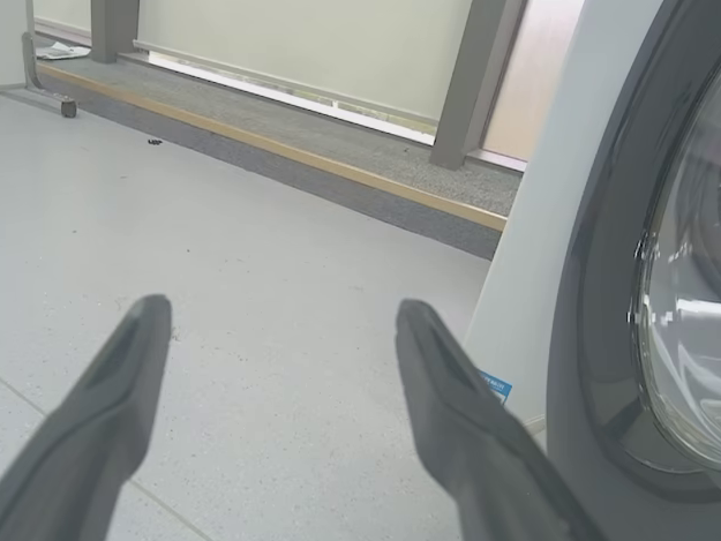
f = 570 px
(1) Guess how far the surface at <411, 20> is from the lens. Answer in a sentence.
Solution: From the viewpoint of this photo, the surface at <411, 20> is 156.2 cm away.
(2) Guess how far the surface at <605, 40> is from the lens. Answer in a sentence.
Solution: From the viewpoint of this photo, the surface at <605, 40> is 53.8 cm away.
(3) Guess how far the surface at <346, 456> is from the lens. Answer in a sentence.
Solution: From the viewpoint of this photo, the surface at <346, 456> is 75.8 cm away.
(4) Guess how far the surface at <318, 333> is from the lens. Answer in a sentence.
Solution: From the viewpoint of this photo, the surface at <318, 333> is 99.6 cm away.
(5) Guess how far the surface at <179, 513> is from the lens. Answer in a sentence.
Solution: From the viewpoint of this photo, the surface at <179, 513> is 62.3 cm away.
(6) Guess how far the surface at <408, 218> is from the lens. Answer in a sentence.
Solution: From the viewpoint of this photo, the surface at <408, 218> is 146.6 cm away.
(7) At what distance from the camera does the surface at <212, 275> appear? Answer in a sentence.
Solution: The depth of the surface at <212, 275> is 109.3 cm.
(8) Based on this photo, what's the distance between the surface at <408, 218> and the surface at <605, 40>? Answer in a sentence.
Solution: The estimated distance from the surface at <605, 40> to the surface at <408, 218> is 93.7 cm.
